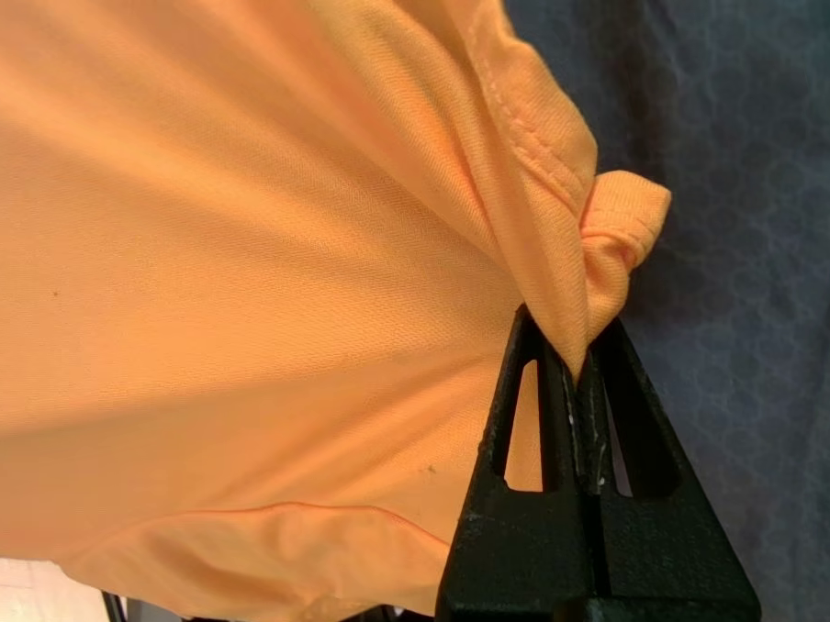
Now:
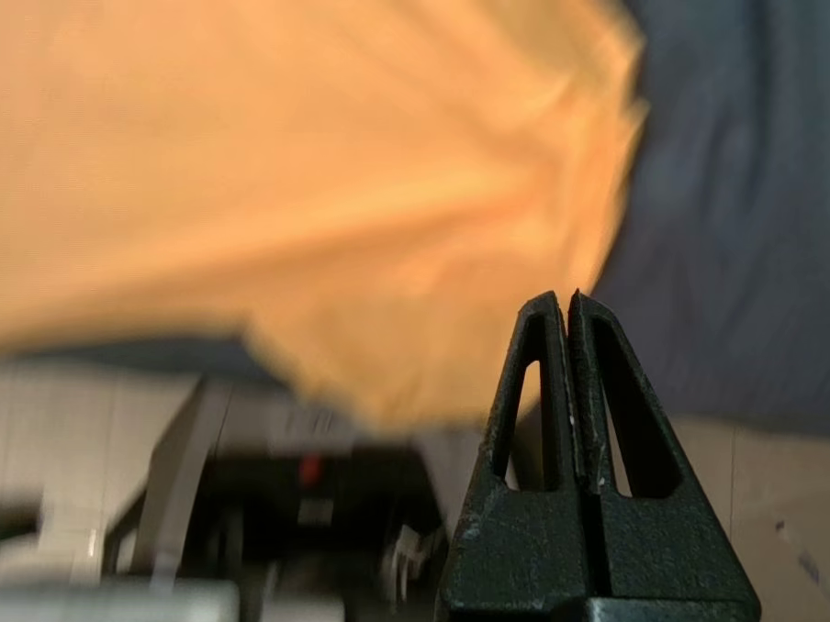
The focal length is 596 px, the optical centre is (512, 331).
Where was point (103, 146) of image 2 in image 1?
out of view
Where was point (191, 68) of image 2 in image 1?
out of view
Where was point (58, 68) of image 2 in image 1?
out of view
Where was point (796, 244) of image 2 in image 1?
out of view
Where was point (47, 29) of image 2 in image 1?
out of view
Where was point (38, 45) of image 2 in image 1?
out of view
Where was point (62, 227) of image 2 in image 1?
out of view
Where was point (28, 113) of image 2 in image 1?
out of view
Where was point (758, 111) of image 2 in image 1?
out of view
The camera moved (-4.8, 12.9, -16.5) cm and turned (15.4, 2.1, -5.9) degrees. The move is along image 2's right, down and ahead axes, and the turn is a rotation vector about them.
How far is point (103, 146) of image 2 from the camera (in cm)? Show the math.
Same point in image 1: out of view, so can't triangulate
Depth by eye ≈ 35.0 cm
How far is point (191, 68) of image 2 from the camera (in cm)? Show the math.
Same point in image 1: out of view, so can't triangulate
Depth by eye ≈ 34.0 cm
